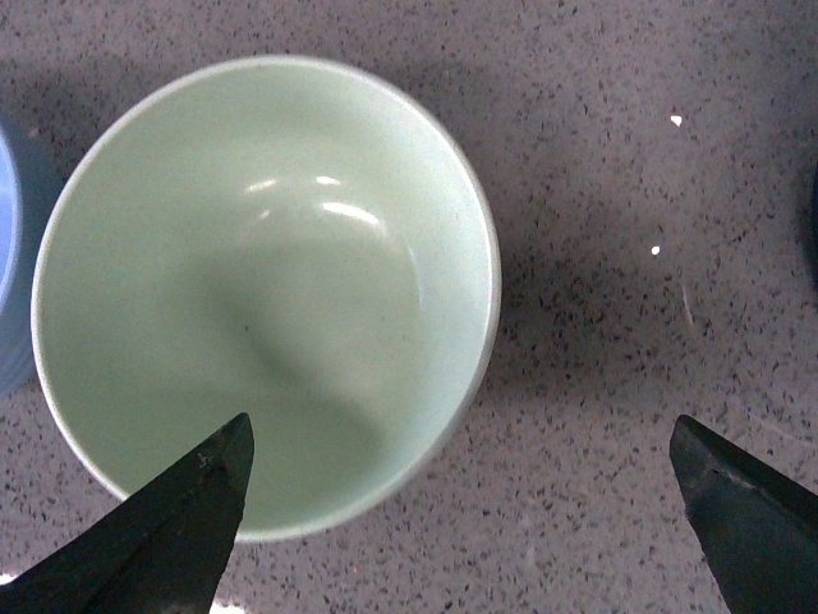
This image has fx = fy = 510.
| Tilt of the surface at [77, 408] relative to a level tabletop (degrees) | 68 |
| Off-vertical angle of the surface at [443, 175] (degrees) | 13 |
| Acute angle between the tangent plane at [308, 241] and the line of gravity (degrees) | 66 |
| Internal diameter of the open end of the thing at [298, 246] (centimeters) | 12.0 |
